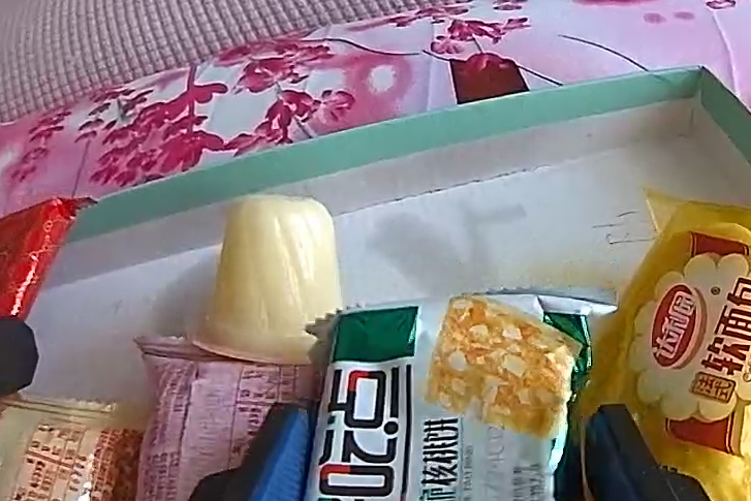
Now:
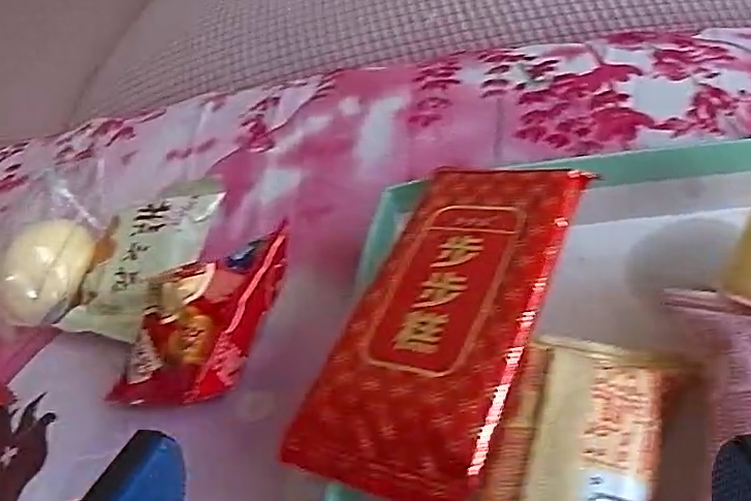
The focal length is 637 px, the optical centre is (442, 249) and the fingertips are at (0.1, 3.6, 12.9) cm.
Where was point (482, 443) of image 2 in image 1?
out of view
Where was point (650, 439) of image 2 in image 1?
out of view
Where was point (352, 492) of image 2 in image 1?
out of view
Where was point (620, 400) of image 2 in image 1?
[53, 464]
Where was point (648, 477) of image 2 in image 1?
out of view
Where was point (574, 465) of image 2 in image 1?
out of view
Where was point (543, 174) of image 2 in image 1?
[33, 209]
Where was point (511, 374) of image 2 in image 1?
out of view
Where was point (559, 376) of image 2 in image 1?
out of view
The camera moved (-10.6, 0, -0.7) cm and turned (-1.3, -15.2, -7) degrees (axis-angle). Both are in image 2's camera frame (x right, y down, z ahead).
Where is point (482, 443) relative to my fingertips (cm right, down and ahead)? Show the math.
In image 1: out of view, so can't triangulate
Depth ≈ 14.6 cm
Right of the camera ≈ 1.0 cm
Down from the camera ≈ 4.6 cm
Offset = (right, down, depth) − fingertips = (1.0, 4.6, 14.6) − (0.1, 3.6, 12.9) = (0.9, 1.0, 1.7) cm
Is that point where the fingertips would close? maybe
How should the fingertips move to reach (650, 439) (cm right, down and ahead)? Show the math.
In image 1: out of view, so can't triangulate
Depth ≈ 15.0 cm
Right of the camera ≈ 5.3 cm
Down from the camera ≈ 4.8 cm
Offset = (right, down, depth) − fingertips = (5.3, 4.8, 15.0) − (0.1, 3.6, 12.9) = (5.2, 1.2, 2.1) cm
Is that point where the fingertips would close? no
